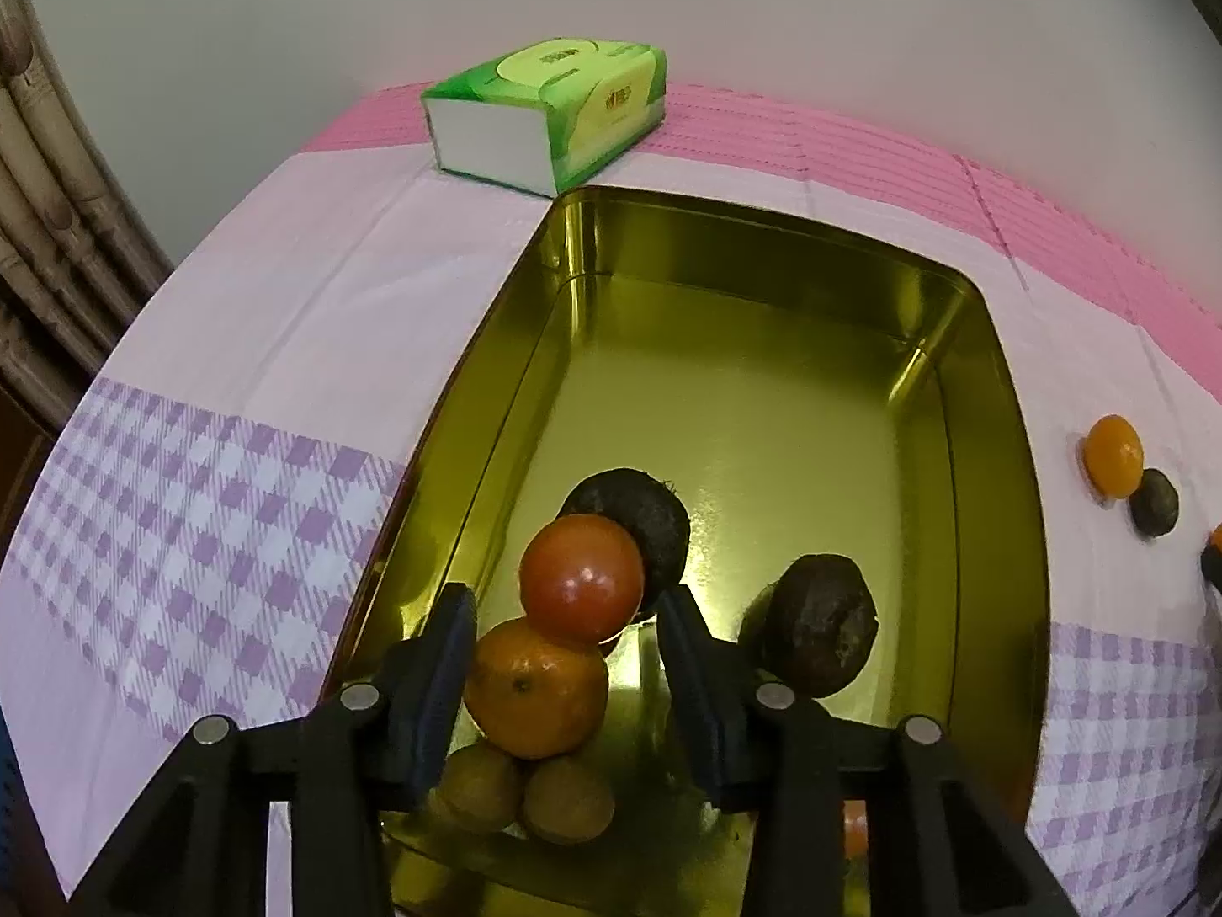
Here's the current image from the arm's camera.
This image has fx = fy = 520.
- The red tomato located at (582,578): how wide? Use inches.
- Around 1.1 in, I'd say.
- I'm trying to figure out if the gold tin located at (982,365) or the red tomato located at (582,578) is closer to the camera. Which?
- The red tomato, it seems.
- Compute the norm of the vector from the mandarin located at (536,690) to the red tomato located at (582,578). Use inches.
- Looks like 1.2 in.
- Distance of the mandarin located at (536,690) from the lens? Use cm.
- Roughly 11.7 cm.
